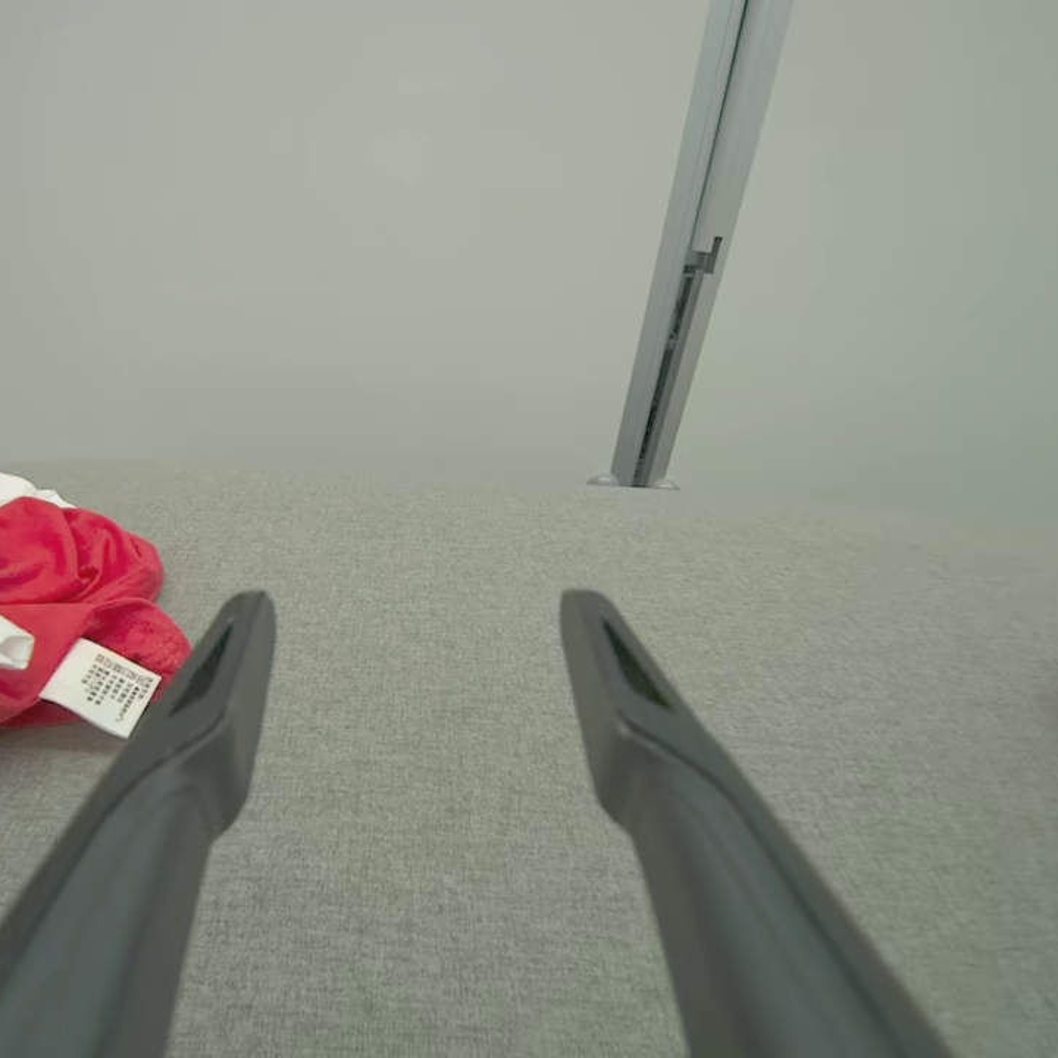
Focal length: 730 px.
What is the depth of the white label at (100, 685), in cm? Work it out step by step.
Actual size ≈ 2.3 cm
Edges: (84, 718), (117, 654)
Apparent size = √((117 - 84)² + (718 - 654)²) = 72 px
Depth = focal length · actual size / apparent size = 730 · 2.3 / 72 = 23.3 cm
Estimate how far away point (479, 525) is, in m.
0.416
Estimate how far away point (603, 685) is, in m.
0.085
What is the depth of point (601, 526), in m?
0.422
